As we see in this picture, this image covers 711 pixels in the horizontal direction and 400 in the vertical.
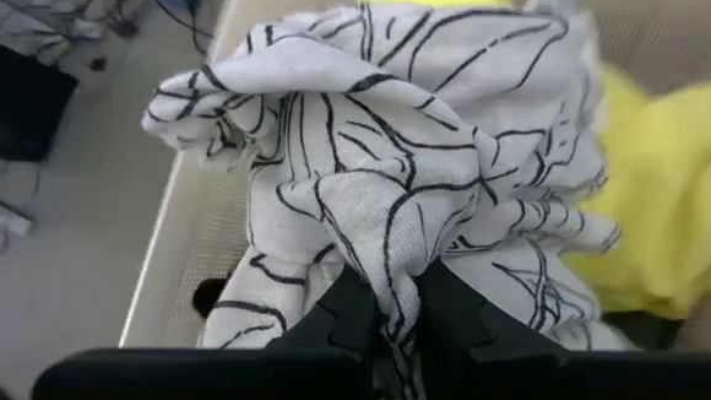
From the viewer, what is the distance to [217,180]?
0.813ft

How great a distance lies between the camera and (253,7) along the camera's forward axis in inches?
9.92

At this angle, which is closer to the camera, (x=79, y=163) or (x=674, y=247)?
(x=674, y=247)

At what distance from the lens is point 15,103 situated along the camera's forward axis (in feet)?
6.055

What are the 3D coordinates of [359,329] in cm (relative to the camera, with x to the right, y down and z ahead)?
(0.1, 2.1, 6.3)

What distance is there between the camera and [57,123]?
6.523 feet

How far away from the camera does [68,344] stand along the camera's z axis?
65.98 inches

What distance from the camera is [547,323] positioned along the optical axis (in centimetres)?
11.7

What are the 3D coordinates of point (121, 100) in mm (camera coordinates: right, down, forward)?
(-1099, -470, 1861)

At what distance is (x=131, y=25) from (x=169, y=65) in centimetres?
41.5

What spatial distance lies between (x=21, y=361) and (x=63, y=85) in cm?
132.3

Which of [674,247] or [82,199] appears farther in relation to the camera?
[82,199]

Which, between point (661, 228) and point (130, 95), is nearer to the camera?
point (661, 228)

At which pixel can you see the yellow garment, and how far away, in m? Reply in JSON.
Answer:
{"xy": [685, 184], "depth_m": 0.169}

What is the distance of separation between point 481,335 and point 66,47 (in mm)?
2746

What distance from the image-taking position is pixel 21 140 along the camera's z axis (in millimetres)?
1876

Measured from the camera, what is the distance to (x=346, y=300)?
74 millimetres

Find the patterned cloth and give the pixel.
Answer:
(379, 209)

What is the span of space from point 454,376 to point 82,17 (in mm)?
2752
